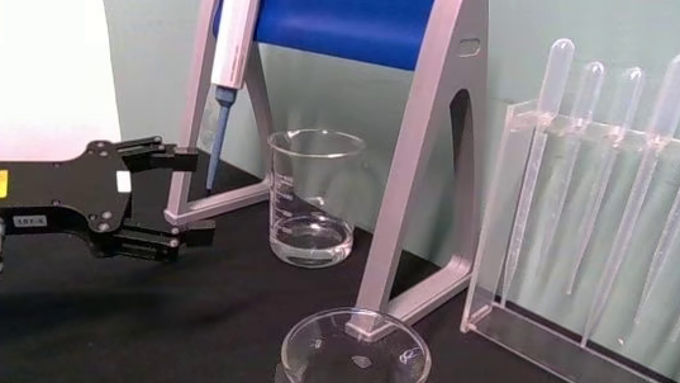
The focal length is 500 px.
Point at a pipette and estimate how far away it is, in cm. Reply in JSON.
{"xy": [560, 57], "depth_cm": 31.9}
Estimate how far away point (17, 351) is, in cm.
35.9
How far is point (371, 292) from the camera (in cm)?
37.5
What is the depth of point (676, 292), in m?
0.356
